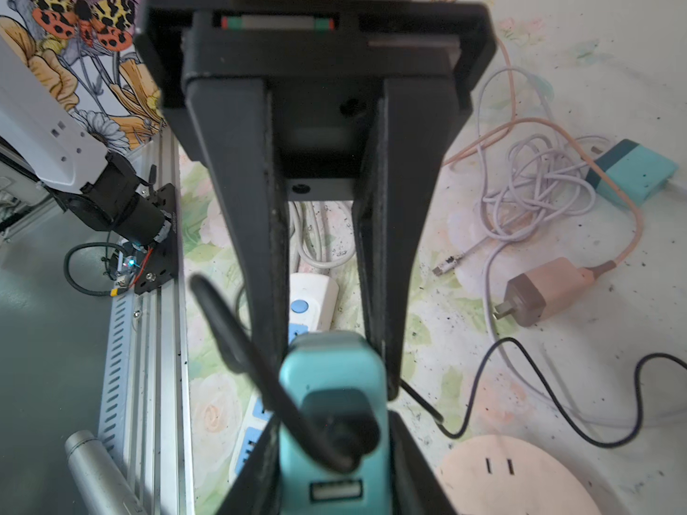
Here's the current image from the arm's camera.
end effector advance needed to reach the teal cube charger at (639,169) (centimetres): 20
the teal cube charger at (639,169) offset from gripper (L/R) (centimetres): right: 26
